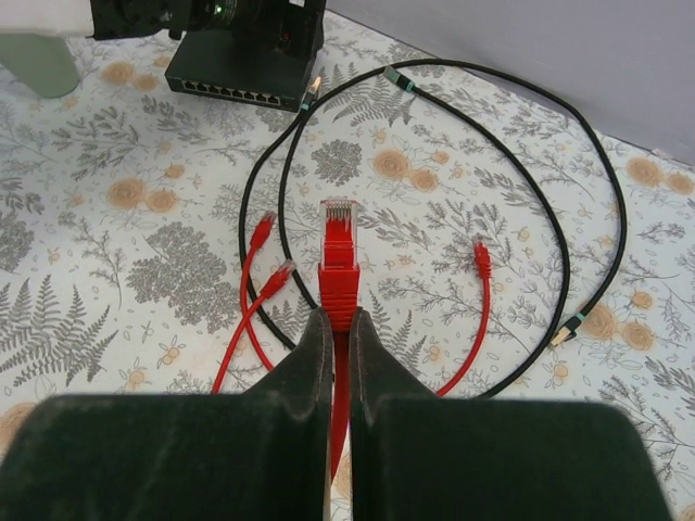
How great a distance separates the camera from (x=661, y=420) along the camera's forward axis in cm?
37.4

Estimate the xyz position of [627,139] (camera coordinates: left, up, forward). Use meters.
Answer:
(-0.343, 0.155, 0.518)

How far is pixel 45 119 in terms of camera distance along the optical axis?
19.31 inches

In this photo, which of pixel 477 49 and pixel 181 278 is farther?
pixel 477 49

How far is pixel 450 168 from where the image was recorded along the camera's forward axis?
477 mm

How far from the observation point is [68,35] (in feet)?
0.955

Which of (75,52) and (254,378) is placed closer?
(254,378)

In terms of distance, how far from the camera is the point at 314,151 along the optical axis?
1.581 feet

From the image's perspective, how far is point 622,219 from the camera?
45.0 centimetres

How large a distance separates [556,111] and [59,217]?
57.8 cm

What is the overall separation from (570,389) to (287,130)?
1.294ft

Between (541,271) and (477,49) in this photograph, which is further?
(477,49)

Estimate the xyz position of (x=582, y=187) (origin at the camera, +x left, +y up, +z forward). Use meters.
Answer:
(-0.262, 0.087, 0.472)

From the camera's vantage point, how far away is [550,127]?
507 mm

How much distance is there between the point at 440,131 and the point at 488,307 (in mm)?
218

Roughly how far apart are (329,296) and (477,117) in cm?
44.8

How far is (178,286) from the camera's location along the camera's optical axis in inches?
16.23

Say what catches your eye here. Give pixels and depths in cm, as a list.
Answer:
- switch (241, 74): 49.5 cm
